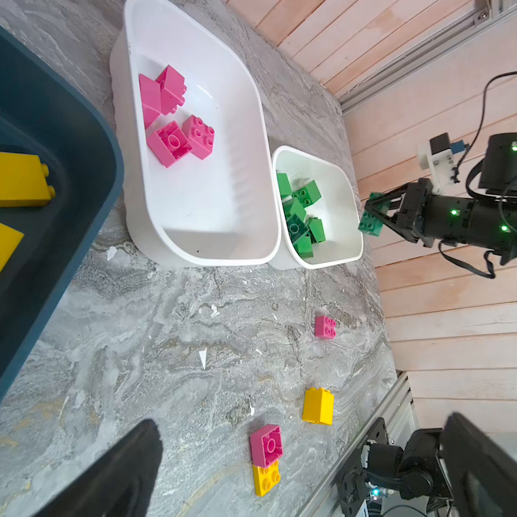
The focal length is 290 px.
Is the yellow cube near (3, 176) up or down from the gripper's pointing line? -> up
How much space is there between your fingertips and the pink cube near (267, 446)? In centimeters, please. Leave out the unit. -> 27.7
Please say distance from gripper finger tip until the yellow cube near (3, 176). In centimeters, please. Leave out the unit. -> 25.0
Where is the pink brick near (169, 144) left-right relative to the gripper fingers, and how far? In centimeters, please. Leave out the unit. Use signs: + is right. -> -13.0
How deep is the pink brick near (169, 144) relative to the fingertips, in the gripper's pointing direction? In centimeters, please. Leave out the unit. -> 25.9
